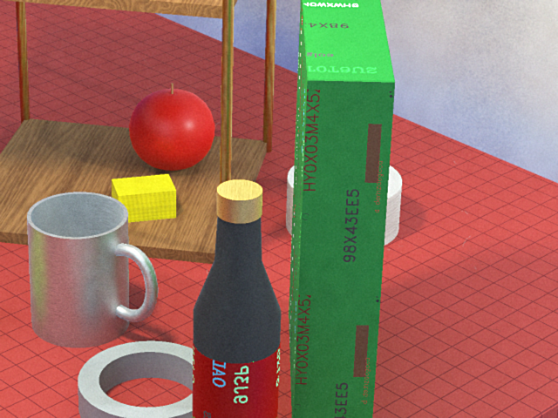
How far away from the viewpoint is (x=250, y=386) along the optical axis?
1.146m

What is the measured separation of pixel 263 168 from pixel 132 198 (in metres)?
0.185

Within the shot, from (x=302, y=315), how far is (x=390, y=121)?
0.162 meters

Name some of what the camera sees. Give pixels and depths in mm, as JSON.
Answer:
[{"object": "bottle", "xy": [236, 316], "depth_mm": 1123}, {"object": "block", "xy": [146, 197], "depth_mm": 1521}]

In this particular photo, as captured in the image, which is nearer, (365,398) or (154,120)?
(365,398)

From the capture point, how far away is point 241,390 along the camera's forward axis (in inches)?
45.10

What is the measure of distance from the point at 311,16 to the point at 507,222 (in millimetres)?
430

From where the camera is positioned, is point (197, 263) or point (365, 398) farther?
point (197, 263)

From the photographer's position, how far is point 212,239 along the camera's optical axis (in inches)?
59.20

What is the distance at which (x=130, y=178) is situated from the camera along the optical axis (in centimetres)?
154.5

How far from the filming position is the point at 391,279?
1472 mm

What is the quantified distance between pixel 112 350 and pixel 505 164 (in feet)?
1.757

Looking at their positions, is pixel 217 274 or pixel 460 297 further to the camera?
pixel 460 297

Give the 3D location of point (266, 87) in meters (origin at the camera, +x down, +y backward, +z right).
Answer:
(-0.119, -1.658, -0.012)

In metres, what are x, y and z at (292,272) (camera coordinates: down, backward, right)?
(0.050, -1.337, 0.011)

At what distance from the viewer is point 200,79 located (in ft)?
6.062

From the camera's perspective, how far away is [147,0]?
138.2cm

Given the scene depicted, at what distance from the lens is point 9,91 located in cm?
180.4
